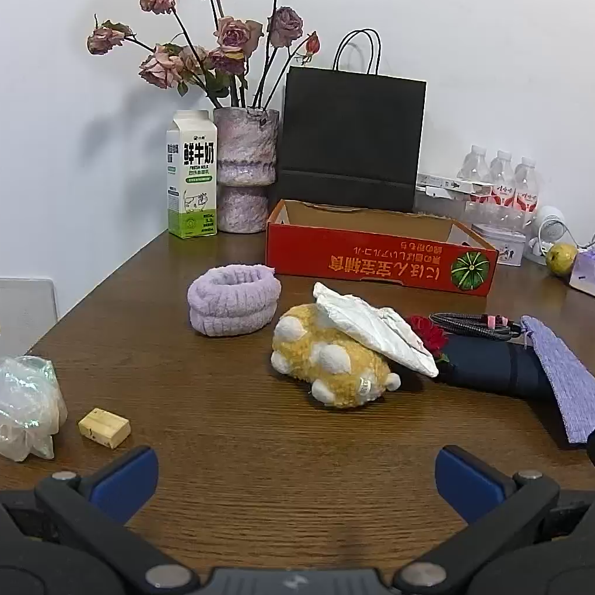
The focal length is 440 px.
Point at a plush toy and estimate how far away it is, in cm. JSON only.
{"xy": [346, 372], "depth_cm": 29.8}
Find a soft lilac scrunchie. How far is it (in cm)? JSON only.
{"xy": [233, 298], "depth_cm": 38.9}
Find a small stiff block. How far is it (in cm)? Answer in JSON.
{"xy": [106, 427], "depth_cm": 26.4}
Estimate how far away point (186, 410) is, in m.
0.310
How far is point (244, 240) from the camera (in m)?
0.766
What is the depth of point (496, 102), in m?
0.764
